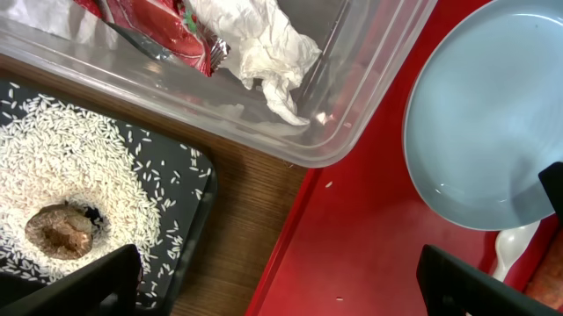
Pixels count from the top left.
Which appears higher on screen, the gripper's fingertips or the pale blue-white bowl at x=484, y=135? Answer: In the photo, the pale blue-white bowl at x=484, y=135 appears higher than the gripper's fingertips.
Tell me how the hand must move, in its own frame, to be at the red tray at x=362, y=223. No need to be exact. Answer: You'd move 7 centimetres to the right, 9 centimetres down and 13 centimetres forward.
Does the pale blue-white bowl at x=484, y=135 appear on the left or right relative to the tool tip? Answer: Pretty sure it's right.
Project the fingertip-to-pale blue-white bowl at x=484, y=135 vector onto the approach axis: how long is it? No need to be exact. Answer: Approx. 15 centimetres.
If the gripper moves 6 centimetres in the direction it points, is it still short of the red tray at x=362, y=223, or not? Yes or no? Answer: Yes.
